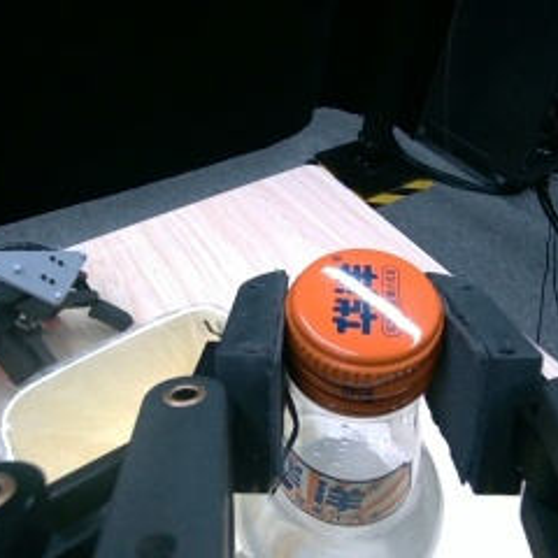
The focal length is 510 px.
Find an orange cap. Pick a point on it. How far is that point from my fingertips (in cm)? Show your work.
Where the fingertips would meet: at (350, 307), depth: about 11.2 cm
Orange cap: at (363, 315), depth: about 8.5 cm
Forward = object depth - fingertip depth = 8.5 - 11.2 = -2.7 cm
Right of the fingertips: about 0.0 cm
Down from the fingertips: about 0.0 cm
Total distance = sqrt(forward^2 + right^2 + down^2) = sqrt((-2.7)^2 + 0.0^2 + 0.0^2) = 2.7 cm
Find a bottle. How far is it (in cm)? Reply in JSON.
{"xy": [349, 282], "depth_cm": 9.1}
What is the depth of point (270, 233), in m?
0.645
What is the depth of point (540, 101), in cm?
159.7
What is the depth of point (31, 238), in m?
1.347
